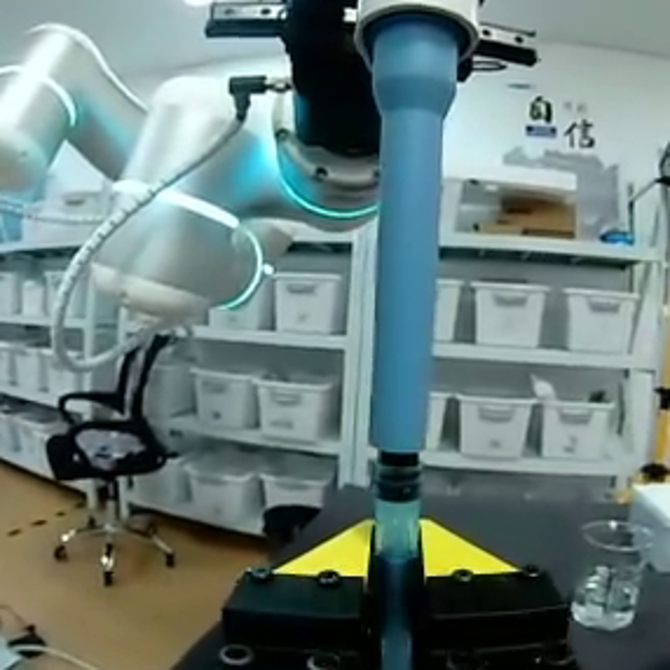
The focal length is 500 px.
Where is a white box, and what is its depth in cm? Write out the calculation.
Position in the image: (511, 310)
Edge pixels: (476, 313), (542, 313)
Span in the image = 542 - 476 = 66 px
Physical span ≈ 24.8 cm
Distance from the camera = focal length * physical span / span in the image = 500 * 24.8 / 66 = 187.9 cm
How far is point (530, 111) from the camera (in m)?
2.286
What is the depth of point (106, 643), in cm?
111.1
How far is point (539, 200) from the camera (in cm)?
204.4
